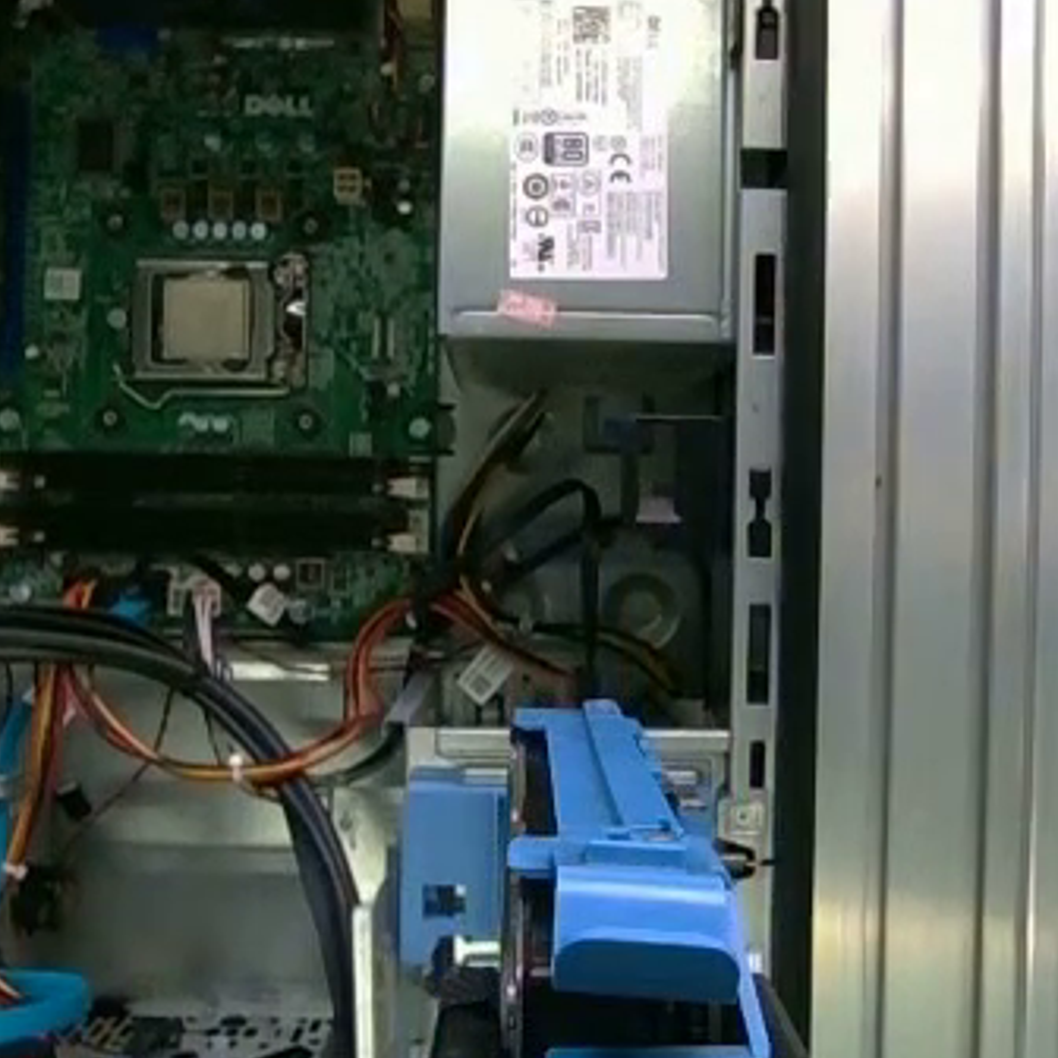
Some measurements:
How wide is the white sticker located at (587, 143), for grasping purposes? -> 1.6 inches
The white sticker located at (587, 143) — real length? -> 2.9 inches
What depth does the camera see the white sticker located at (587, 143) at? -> 13.2 inches
